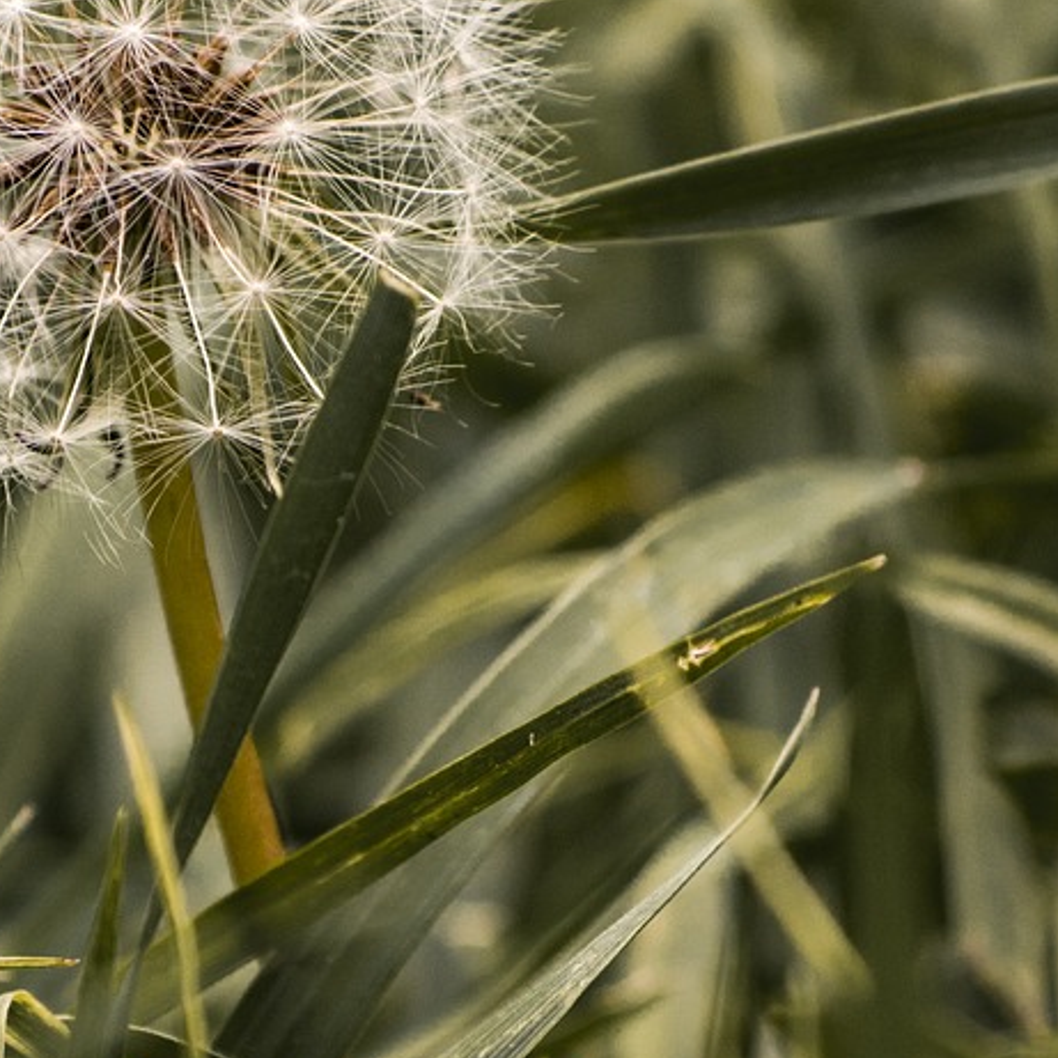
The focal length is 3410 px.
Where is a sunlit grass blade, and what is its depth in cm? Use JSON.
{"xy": [476, 783], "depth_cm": 18.9}
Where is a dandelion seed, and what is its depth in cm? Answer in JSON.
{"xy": [134, 129], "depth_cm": 17.6}
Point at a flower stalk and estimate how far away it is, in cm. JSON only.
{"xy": [249, 783], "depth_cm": 18.9}
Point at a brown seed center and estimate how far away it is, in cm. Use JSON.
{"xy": [134, 150], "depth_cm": 17.5}
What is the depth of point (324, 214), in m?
0.185
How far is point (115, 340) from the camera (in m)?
0.179
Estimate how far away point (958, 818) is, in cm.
22.7
